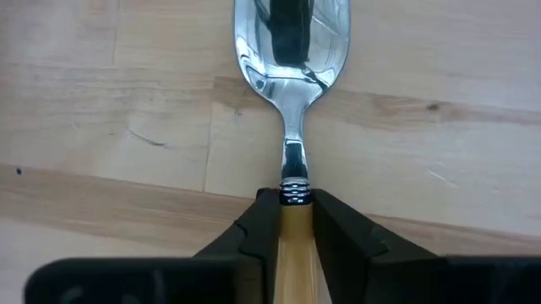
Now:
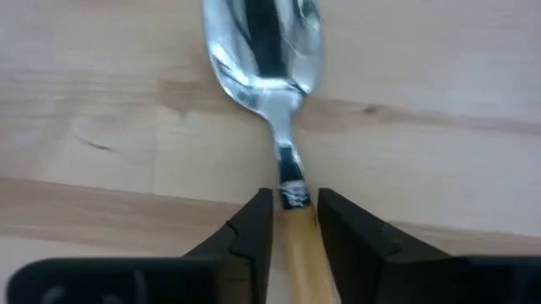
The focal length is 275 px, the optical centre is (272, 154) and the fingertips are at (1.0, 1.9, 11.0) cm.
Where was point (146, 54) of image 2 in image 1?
[202, 51]
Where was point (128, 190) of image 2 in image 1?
[178, 187]
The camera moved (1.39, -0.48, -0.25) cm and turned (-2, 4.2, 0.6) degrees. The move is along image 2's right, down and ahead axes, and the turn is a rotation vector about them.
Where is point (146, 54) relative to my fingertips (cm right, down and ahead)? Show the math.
Same point in image 1: (202, 51)
Lens distortion: small
Corrected for the turn = (202, 51) rotated by (2, -4.2, -0.6) degrees = (178, 38)
Disparity in x = 178 - 146 = 32 px
Pixels from centre = 178 - 272 = -94 px
Depth = (focal length * move right - pixels from centre * move ahead) / disparity = (275 * 1.39 - (-94) * (-0.25)) / 32 = (382.25 - 23.5) / 32 = 358.75 / 32 = 11.2 cm
Right of the camera = (x - centre x) * depth / focal length = (146 - 272) * 11.2 / 275 = -5.1 cm
Down from the camera = (y - centre y) * depth / focal length = (54 - 154) * 11.2 / 275 = -4.1 cm
From the fingertips = (right, down, depth) - fingertips = (-5.1, -4.1, 11.2) - (1.0, 1.9, 11.0) = (-6.1, -6.0, 0.2) cm
If I closed now, would that point be between the fingertips? no
